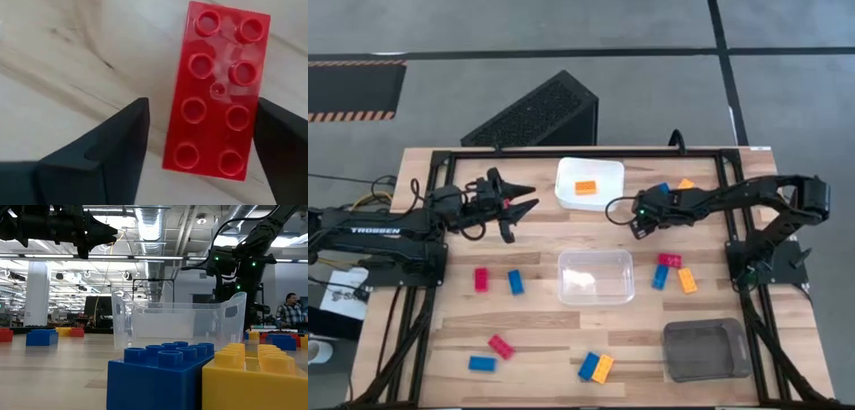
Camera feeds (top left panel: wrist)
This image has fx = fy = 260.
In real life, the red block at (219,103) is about 0.062 m long.
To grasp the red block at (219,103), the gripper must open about 0.031 m.
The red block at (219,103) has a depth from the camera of 0.097 m.
